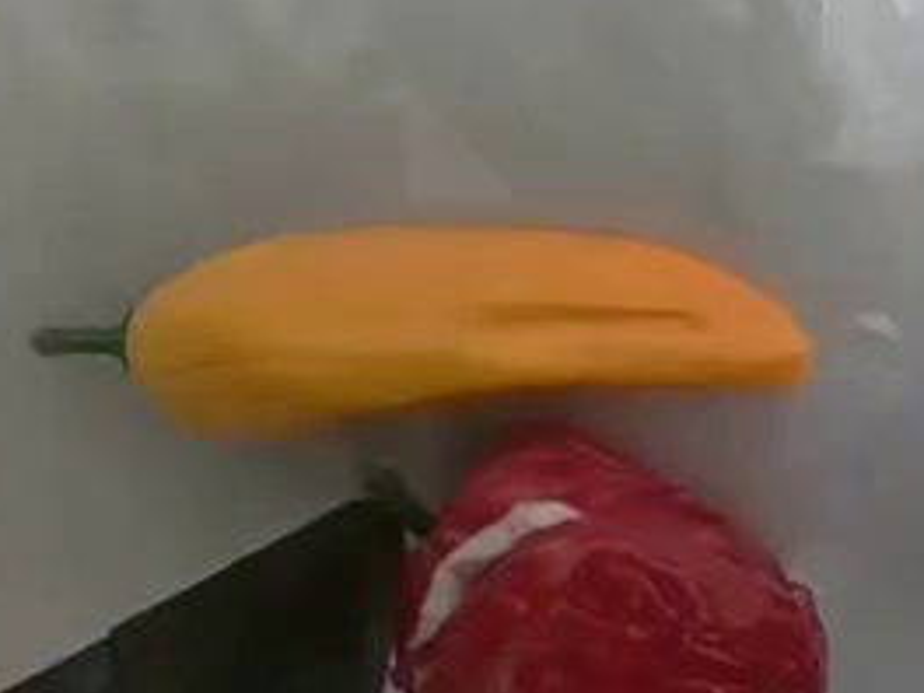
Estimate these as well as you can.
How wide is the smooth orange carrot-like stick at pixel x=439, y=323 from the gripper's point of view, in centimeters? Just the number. 1.5
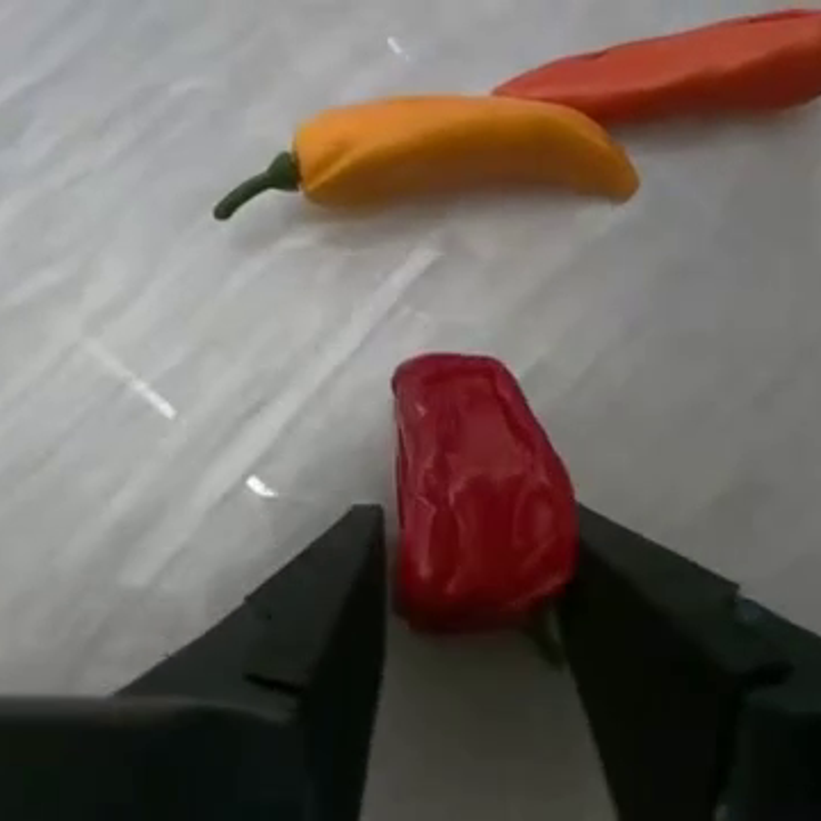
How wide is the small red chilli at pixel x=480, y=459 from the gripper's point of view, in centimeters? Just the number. 2.1
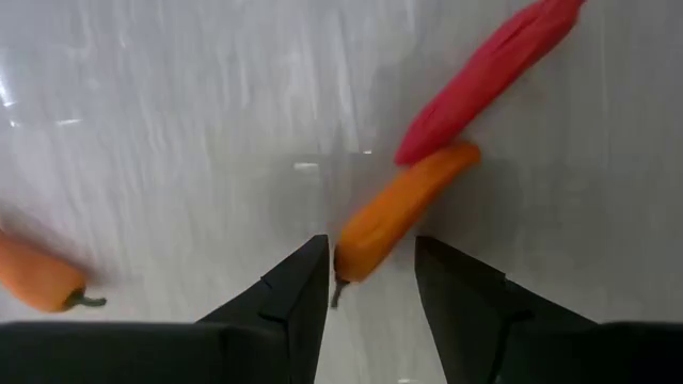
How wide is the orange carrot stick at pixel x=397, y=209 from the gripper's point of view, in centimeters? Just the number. 1.3
